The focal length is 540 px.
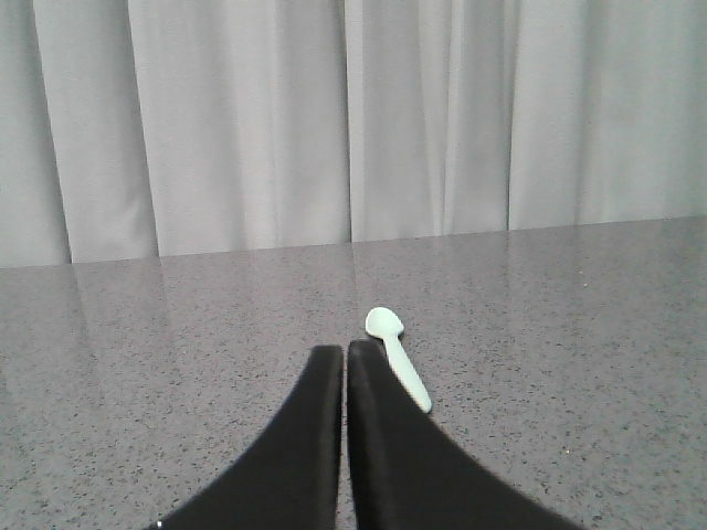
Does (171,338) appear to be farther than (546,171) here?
No

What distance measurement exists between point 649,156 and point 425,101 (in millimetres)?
337

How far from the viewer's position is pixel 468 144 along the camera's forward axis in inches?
30.12

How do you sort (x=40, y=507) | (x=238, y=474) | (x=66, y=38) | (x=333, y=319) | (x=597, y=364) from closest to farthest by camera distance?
(x=238, y=474) → (x=40, y=507) → (x=597, y=364) → (x=333, y=319) → (x=66, y=38)

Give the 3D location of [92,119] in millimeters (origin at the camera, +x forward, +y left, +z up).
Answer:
(721, 326, 160)

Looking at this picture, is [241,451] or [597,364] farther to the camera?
[597,364]

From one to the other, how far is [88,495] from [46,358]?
0.695 feet

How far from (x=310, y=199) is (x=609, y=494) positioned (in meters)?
0.559

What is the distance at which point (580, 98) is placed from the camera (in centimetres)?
75.3

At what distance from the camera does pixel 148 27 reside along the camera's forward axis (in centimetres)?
70.0

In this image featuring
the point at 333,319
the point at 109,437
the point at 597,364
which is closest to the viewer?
the point at 109,437

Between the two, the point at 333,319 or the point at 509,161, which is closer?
the point at 333,319

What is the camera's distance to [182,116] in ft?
2.412

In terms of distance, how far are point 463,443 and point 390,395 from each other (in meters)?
0.263

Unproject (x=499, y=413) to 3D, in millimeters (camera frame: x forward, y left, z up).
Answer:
(355, -103, -112)

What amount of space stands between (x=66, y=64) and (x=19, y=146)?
0.422 ft

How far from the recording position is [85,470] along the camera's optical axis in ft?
1.072

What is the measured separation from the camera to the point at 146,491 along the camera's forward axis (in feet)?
1.003

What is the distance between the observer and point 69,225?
0.756 m

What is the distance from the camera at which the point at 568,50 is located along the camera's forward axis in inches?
28.79

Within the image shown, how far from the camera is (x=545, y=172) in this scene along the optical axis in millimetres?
779

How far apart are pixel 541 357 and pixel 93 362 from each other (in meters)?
0.366

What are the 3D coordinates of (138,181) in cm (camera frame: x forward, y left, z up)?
(75.3, 27.8, 8.2)
